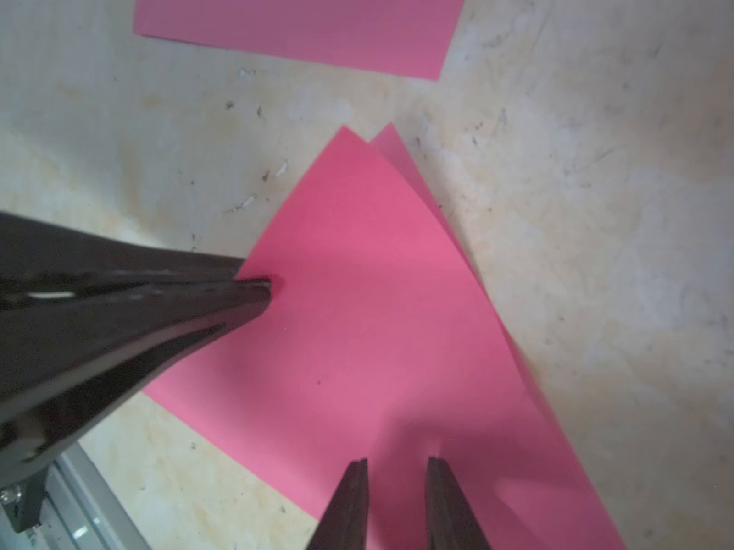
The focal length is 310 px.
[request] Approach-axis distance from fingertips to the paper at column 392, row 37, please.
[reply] 6 cm.
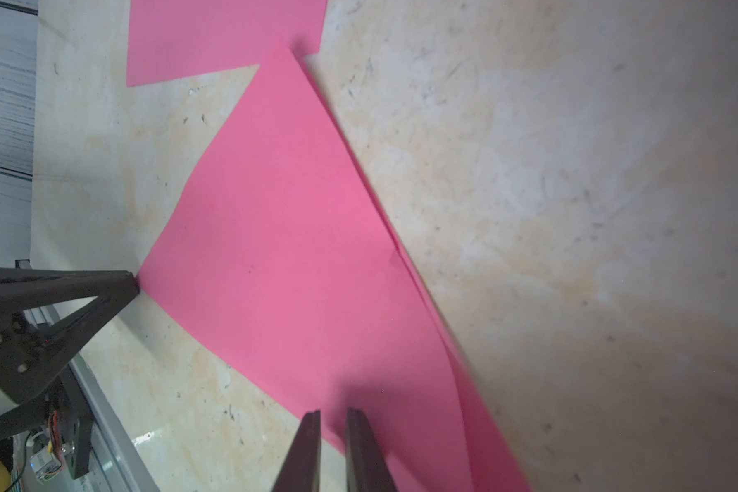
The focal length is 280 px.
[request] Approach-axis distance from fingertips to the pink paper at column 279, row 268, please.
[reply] 4 cm.
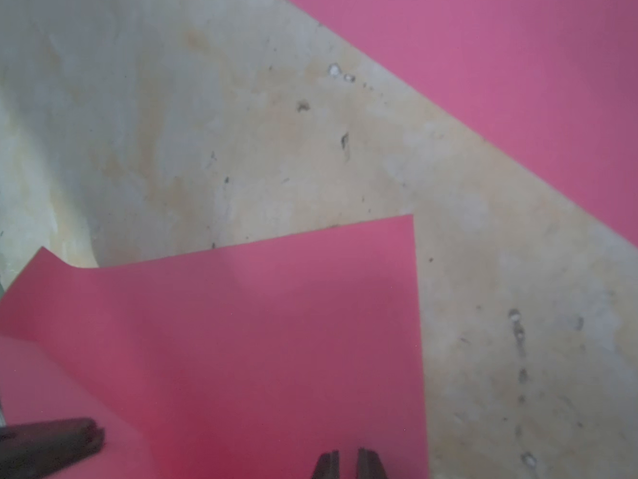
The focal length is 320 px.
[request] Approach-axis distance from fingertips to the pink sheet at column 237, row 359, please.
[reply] 3 cm.
